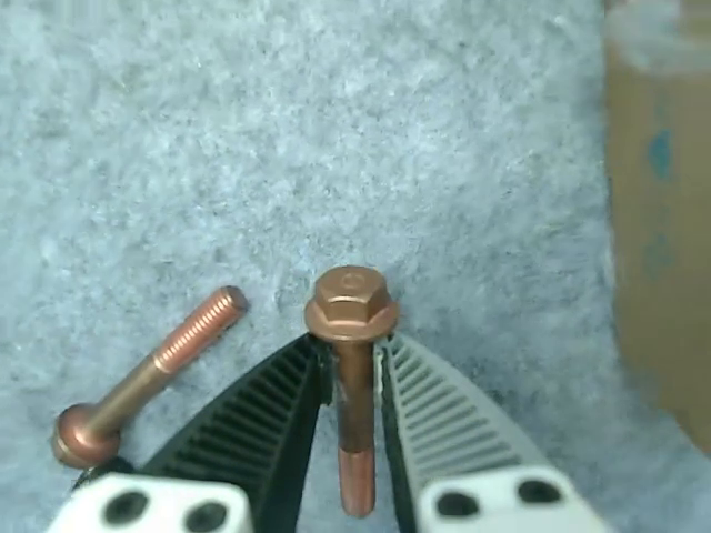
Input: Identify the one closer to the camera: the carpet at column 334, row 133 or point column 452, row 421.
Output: point column 452, row 421
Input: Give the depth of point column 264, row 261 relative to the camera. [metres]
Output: 0.140 metres
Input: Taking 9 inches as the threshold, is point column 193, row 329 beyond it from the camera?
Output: no
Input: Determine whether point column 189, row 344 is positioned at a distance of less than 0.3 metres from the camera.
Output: yes
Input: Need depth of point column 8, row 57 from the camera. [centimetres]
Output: 12.4 centimetres
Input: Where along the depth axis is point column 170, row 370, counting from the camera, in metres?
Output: 0.144 metres
